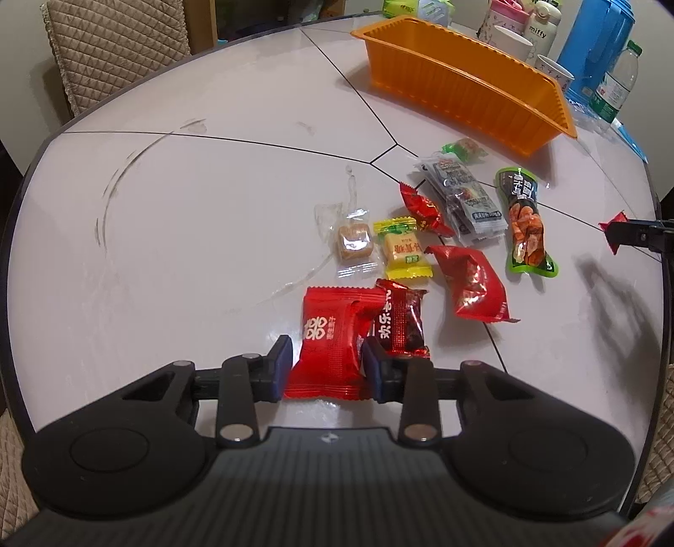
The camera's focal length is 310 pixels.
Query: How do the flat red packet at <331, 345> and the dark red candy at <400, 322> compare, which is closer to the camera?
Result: the flat red packet
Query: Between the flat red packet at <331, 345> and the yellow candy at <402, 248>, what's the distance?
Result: about 8.6 centimetres
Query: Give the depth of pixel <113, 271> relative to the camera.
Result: about 18.8 centimetres
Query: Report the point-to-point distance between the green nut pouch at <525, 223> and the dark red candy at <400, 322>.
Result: about 13.9 centimetres
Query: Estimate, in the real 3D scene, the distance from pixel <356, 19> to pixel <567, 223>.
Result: about 58.5 centimetres
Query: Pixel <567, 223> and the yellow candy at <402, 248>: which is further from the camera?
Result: pixel <567, 223>
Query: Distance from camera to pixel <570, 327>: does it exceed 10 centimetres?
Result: yep
